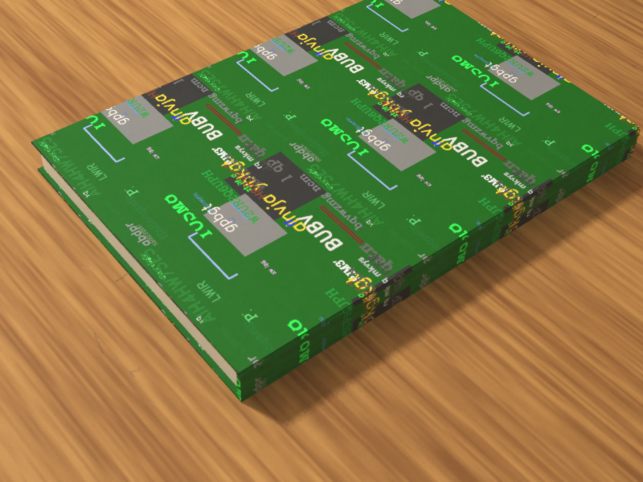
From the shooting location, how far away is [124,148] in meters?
0.34

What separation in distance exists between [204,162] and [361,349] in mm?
91

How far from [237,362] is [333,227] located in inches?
2.51

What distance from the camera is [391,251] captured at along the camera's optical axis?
1.035 ft

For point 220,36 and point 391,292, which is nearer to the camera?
point 391,292

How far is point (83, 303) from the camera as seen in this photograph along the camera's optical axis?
31.3 centimetres

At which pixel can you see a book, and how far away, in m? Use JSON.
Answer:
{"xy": [327, 176], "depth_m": 0.339}

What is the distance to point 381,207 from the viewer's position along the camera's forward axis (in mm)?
329

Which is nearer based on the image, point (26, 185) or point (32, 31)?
point (26, 185)

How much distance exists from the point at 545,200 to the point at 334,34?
117mm

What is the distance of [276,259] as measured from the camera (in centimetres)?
31.1

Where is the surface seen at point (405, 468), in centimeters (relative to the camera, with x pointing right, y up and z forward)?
(2.4, -6.6, 27.6)

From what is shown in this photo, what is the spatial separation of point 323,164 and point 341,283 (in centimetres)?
5.7

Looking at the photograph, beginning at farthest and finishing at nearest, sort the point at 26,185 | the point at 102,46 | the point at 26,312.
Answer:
1. the point at 102,46
2. the point at 26,185
3. the point at 26,312

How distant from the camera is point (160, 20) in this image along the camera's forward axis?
426 millimetres

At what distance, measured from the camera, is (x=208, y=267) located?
0.31 m

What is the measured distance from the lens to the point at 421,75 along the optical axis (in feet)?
1.25

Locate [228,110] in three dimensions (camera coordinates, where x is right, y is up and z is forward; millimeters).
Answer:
(-35, 50, 362)
